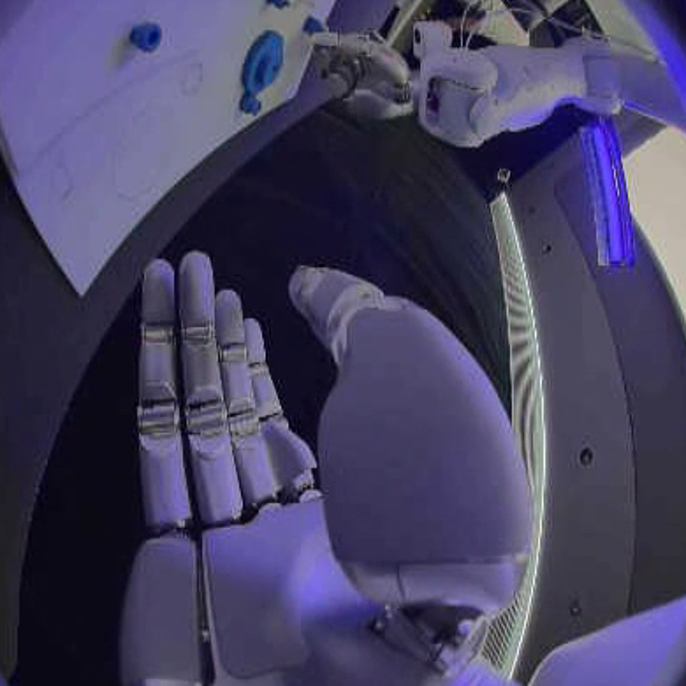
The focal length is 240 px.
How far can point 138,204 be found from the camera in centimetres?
14.7

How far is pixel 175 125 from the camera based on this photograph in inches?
5.45

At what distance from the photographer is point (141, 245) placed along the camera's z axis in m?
0.195

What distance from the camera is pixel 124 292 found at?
0.193 metres

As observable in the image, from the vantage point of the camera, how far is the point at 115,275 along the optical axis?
0.544 feet

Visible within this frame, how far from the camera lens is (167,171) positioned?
0.541 ft

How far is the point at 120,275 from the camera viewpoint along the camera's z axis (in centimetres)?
17.5

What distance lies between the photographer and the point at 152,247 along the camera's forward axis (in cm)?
21.6

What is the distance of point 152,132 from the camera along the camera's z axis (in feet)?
0.388
